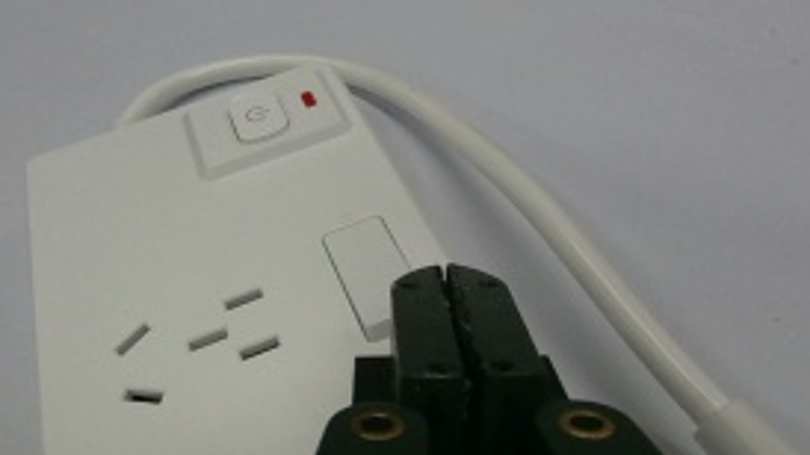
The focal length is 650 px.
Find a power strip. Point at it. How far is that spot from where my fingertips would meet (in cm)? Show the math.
Where the fingertips would meet: at (440, 317), depth ≈ 11.2 cm
Power strip: at (226, 226), depth ≈ 14.3 cm
Forward = object depth - fingertip depth = 14.3 - 11.2 = 3.1 cm
Right of the fingertips ≈ -4.5 cm
Down from the fingertips ≈ -1.9 cm
Total distance = √(forward² + right² + down²) = √(3.1² + (-4.5)² + (-1.9)²) = 5.8 cm
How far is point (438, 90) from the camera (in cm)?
20.3
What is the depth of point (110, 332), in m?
0.13
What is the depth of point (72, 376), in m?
0.12
